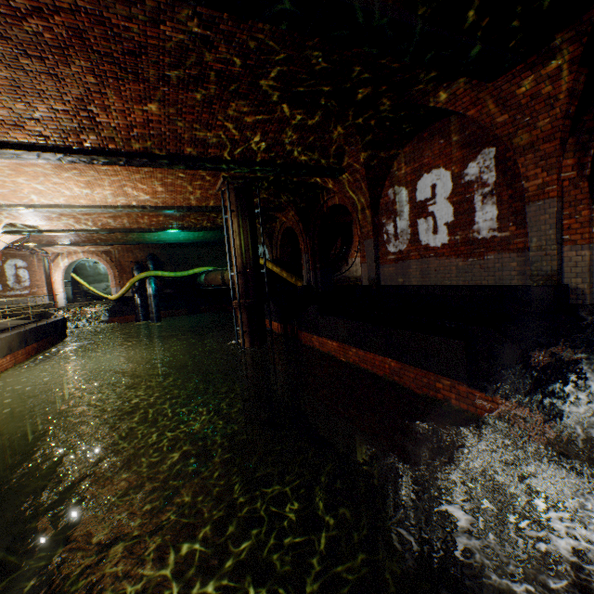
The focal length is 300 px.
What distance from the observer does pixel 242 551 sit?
727cm

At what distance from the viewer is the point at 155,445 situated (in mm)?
12172

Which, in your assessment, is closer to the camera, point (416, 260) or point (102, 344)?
point (416, 260)

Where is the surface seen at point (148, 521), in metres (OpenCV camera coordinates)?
(-4.23, 6.40, 8.48)

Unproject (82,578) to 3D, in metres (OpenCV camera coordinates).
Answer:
(-4.92, 6.45, 6.80)

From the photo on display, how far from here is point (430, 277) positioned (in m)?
8.08

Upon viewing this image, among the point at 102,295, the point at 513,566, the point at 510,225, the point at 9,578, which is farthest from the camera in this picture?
the point at 102,295

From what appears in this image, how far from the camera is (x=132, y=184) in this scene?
9875 millimetres

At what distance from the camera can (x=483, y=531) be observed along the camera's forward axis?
4.90 meters

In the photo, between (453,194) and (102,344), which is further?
(102,344)

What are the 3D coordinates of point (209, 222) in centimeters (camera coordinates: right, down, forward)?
(-489, -416, 1655)

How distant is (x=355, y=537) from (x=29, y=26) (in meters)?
10.6

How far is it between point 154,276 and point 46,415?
1130cm

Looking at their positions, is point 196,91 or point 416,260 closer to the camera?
point 196,91

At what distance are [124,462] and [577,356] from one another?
45.0 ft

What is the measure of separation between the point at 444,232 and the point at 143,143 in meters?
7.45

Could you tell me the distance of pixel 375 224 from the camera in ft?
31.9

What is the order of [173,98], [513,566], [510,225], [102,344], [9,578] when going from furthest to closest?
[102,344] → [9,578] → [510,225] → [173,98] → [513,566]

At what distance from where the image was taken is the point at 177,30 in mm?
3889

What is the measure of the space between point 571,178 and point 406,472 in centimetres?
642

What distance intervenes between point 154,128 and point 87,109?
1.16m

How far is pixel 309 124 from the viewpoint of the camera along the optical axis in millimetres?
6938

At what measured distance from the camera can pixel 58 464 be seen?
1082 cm
